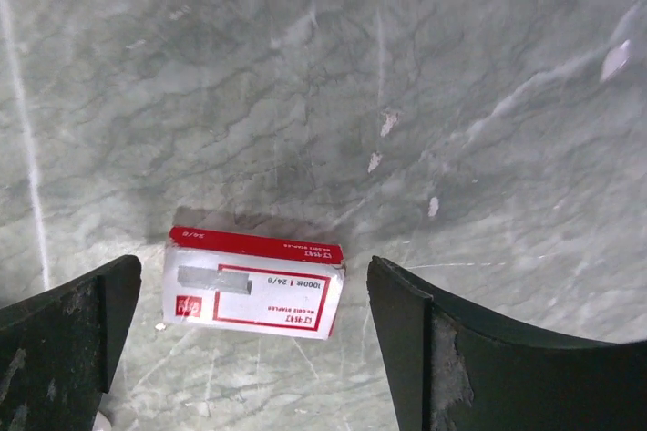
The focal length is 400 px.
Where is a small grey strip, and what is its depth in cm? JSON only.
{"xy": [202, 278], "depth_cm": 15.1}
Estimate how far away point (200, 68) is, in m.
0.133
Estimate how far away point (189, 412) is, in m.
0.206
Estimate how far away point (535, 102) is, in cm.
14.0
